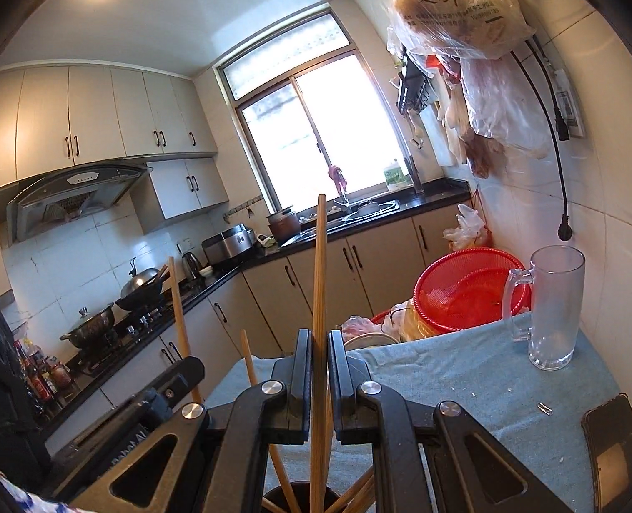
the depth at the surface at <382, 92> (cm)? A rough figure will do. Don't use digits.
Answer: One hundred forty-nine centimetres
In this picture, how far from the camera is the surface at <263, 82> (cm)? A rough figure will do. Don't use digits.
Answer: One hundred seventy-nine centimetres
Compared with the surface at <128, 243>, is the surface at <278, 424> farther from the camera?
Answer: Nope
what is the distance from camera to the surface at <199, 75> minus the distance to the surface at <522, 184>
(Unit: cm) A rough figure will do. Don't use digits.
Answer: One hundred twenty-six centimetres
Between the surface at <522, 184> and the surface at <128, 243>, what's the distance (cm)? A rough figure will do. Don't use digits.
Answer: Two hundred three centimetres
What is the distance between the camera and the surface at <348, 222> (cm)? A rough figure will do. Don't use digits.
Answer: One hundred forty-four centimetres
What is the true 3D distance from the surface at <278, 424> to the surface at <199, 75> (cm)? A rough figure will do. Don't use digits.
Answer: Two hundred sixty-eight centimetres
